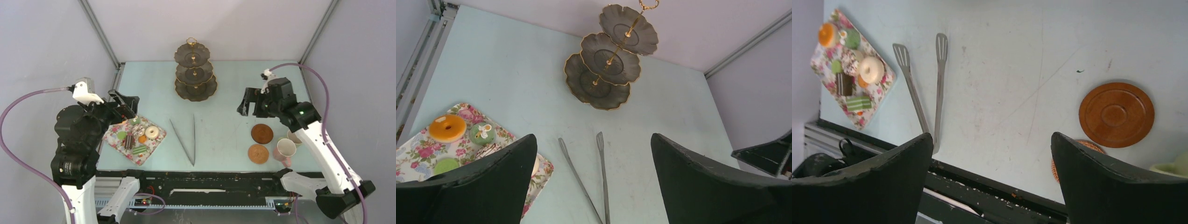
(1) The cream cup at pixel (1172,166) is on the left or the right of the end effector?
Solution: right
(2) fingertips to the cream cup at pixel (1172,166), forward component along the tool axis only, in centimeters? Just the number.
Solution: 4.9
